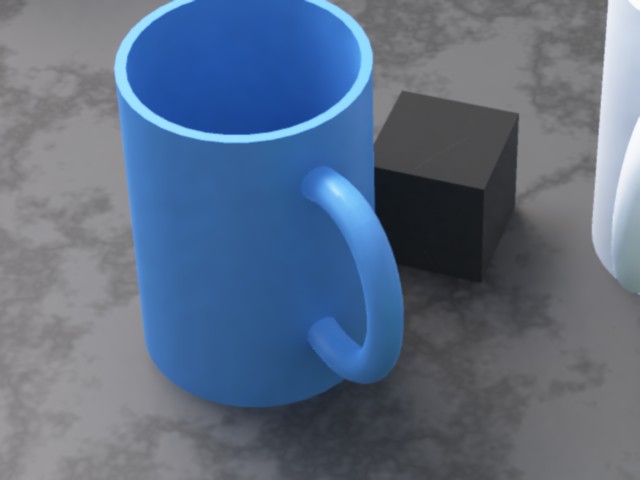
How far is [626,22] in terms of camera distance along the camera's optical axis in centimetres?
61.8

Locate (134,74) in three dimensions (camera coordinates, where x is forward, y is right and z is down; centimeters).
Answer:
(61.4, -5.2, -4.6)

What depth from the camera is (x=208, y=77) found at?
642 mm

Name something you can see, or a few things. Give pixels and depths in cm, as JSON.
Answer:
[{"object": "mug", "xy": [257, 201], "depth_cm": 58.9}]

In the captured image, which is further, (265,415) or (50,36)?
(50,36)

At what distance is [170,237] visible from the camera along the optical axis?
1.990 feet

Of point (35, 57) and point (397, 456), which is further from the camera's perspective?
point (35, 57)

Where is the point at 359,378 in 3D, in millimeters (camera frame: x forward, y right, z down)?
(608, 11, 38)

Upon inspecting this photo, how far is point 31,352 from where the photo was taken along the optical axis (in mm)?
660

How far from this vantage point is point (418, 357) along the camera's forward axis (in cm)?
65.4

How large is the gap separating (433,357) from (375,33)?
0.531 feet

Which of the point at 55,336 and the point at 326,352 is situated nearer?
the point at 326,352

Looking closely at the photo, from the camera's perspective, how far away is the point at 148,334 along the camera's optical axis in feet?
2.13

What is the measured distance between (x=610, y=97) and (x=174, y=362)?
149 mm

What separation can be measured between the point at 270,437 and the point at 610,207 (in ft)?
0.41

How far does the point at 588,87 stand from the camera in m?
0.75

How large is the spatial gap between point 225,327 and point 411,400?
0.06 m

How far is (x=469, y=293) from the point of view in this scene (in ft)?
2.21
